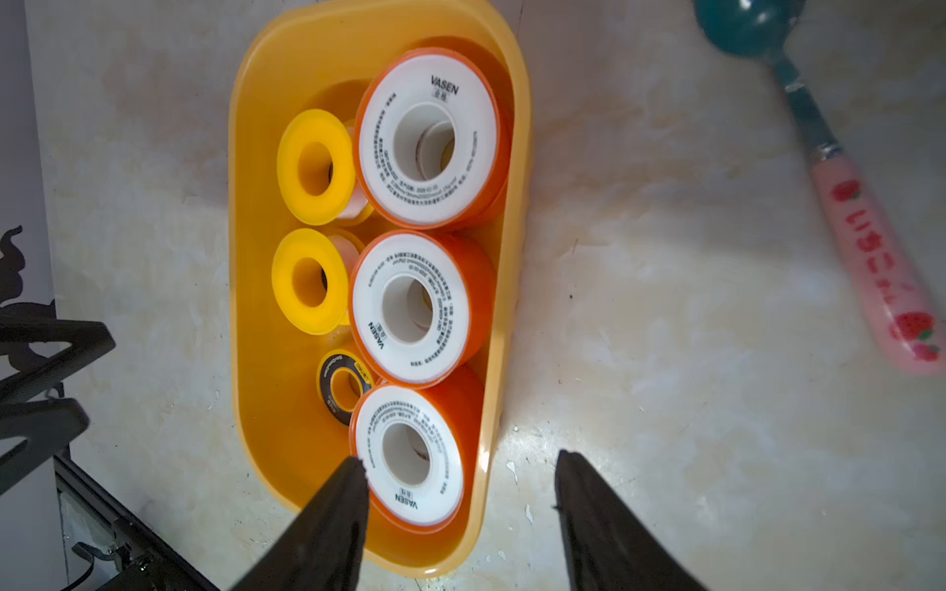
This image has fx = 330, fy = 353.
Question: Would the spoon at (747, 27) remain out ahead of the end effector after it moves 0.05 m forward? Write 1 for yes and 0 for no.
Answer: 1

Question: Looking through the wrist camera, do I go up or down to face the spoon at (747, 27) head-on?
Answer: up

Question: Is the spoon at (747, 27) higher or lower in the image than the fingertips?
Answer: higher

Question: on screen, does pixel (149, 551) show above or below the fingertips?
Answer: below

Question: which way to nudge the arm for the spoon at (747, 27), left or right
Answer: right

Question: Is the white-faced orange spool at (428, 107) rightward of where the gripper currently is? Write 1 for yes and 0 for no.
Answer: 0

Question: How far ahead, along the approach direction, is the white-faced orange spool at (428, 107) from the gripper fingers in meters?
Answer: 0.107 m

